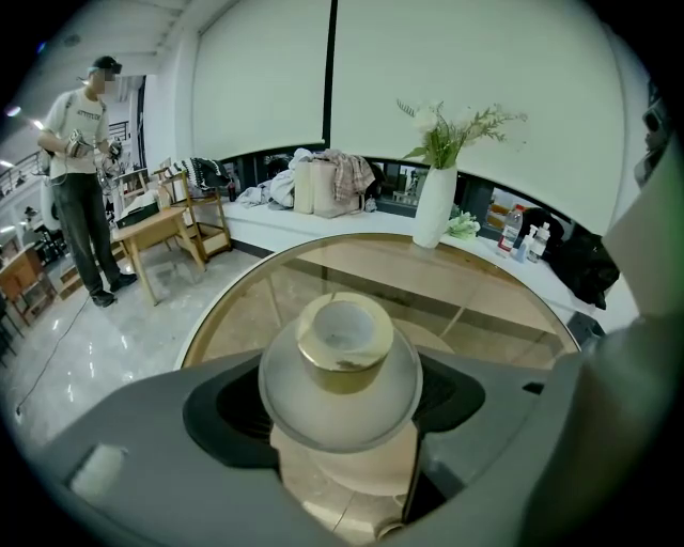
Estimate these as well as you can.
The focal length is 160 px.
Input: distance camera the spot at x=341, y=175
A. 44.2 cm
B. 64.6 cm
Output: B.
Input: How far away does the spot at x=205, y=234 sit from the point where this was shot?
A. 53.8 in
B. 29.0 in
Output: A.
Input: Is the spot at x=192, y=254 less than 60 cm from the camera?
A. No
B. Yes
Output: A.
